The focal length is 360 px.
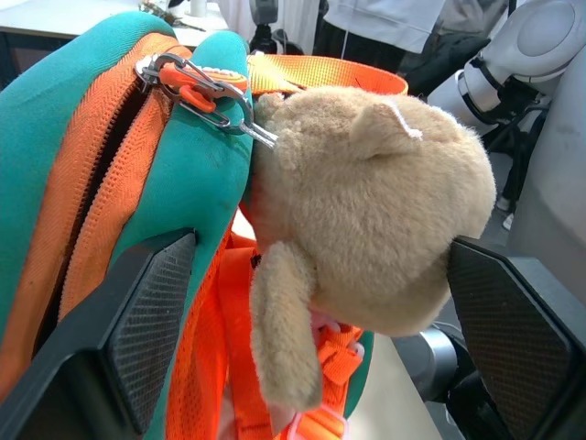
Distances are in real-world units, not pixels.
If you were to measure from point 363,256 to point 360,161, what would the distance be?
2.6cm

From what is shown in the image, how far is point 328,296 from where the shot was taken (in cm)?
10.8

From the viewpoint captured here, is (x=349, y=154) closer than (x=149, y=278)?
No

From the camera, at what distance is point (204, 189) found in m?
0.10

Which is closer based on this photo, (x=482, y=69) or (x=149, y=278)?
(x=149, y=278)

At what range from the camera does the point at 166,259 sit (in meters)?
0.08

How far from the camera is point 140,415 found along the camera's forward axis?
0.07 meters

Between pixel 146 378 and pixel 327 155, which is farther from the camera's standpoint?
pixel 327 155

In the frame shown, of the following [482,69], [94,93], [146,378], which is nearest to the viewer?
[146,378]

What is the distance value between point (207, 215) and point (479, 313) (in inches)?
2.83

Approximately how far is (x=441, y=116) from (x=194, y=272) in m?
0.08

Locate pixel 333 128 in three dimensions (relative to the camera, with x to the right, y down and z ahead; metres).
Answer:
(0.011, -0.025, 0.098)

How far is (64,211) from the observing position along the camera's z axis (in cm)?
9.1

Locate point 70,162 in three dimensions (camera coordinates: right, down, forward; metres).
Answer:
(-0.057, -0.015, 0.091)

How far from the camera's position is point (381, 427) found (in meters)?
0.30

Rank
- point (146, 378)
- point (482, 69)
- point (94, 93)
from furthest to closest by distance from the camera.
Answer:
point (482, 69)
point (94, 93)
point (146, 378)

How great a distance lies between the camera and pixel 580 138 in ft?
0.85

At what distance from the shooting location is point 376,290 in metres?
0.10

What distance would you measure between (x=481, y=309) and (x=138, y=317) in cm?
7.3

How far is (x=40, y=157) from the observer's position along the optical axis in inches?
3.53

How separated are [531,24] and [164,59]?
32.3cm

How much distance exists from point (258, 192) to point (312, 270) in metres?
0.03

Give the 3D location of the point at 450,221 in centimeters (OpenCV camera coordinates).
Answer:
(4.4, 0.0, 10.0)
